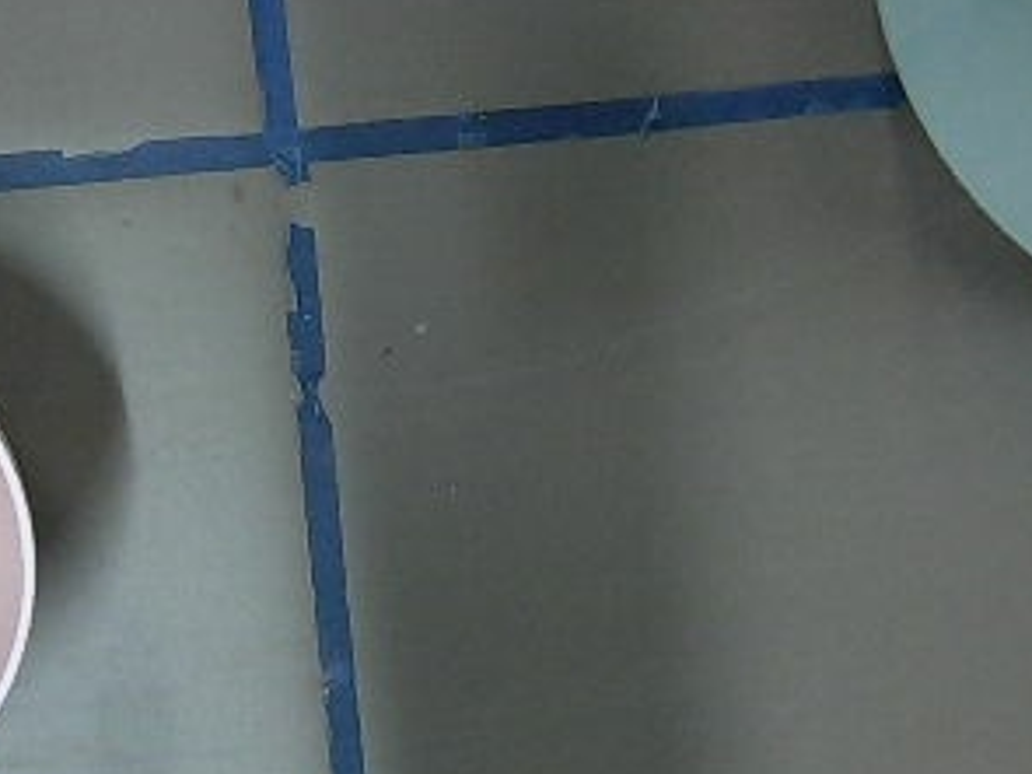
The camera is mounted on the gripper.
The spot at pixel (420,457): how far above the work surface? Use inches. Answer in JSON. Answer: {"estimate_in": 0.0}
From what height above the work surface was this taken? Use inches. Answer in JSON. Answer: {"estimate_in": 18.3}
